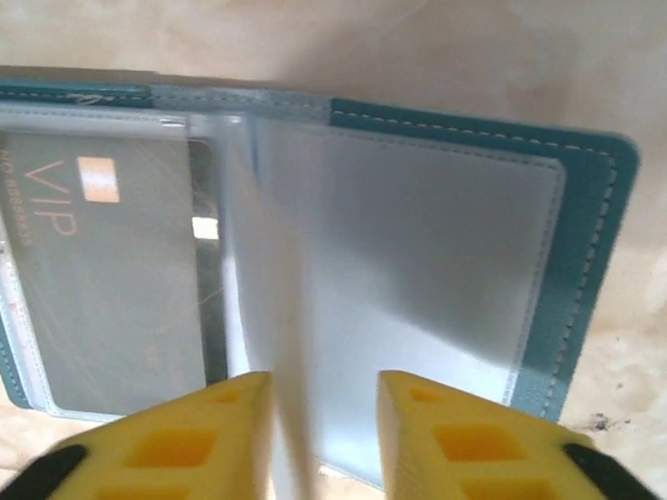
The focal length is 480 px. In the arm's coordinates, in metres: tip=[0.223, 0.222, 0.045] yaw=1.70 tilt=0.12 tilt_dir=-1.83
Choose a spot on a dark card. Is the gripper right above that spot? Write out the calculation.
Dark card: at (92, 270)
Spot straight below the gripper: (338, 307)
Error right in the image ≈ -0.063 m
Error up in the image ≈ 0.008 m
Image right, in the arm's axes = (cos(yaw), sin(yaw)) = (cos(1.70), sin(1.70)) = (-0.129, 0.992)
Image up, in the arm's axes = (-sin(yaw), cos(yaw)) = (-0.992, -0.129)
Move = error right · image right + error up · image up = -0.063 · (-0.129, 0.992) + 0.008 · (-0.992, -0.129) = (0.000, -0.064) m
Goal = tip + move = (0.223, 0.222) + (0.000, -0.064) = (0.223, 0.158) m
Length of the move = √(0.000² + (-0.064)²) = 0.064 m
Lined up (within 0.02 m)? 0.064 ≥ 0.02, so no
